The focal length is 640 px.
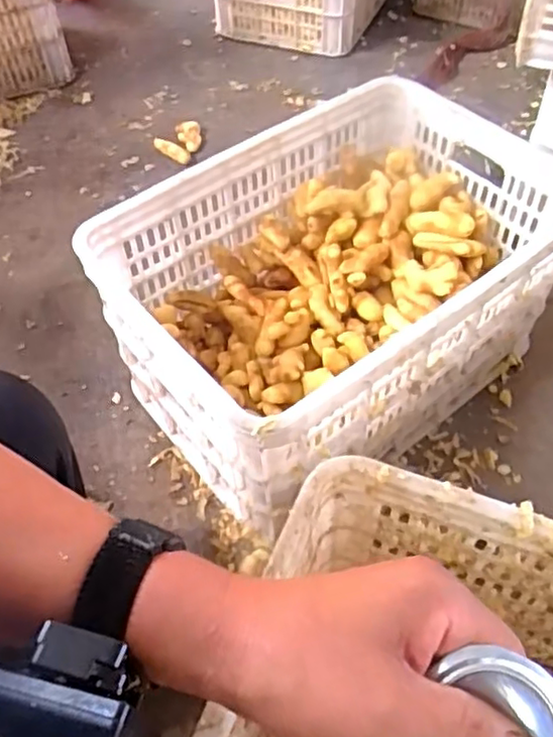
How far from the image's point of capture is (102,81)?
147.9 cm

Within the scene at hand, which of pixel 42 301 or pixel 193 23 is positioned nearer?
pixel 42 301

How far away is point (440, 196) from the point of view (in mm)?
855

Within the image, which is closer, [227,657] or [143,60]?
[227,657]

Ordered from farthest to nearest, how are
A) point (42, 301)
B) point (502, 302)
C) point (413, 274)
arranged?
point (42, 301), point (413, 274), point (502, 302)

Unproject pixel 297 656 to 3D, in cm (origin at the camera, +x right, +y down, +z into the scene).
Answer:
(0.7, 9.8, 22.4)

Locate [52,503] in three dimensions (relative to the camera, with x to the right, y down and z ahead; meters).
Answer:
(-0.092, 0.055, 0.268)

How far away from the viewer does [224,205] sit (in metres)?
0.83

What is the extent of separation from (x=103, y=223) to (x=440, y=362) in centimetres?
41.2

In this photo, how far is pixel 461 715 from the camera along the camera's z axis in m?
0.23

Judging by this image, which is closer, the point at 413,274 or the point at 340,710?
the point at 340,710

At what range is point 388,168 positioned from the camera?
90.4 cm

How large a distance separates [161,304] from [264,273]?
0.16 metres

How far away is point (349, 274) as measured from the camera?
82.5cm

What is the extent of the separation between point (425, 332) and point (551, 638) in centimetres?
32.5

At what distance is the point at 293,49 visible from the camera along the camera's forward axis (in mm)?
1457

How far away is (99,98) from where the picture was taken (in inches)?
55.29

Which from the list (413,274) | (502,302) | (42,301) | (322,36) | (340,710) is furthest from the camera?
(322,36)

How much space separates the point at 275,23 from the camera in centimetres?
143.1

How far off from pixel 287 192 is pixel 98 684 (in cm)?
76.7

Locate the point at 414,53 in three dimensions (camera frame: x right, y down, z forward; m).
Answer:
(0.317, -0.725, 1.441)

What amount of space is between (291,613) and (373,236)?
2.280ft

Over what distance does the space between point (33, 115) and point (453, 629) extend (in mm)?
1395
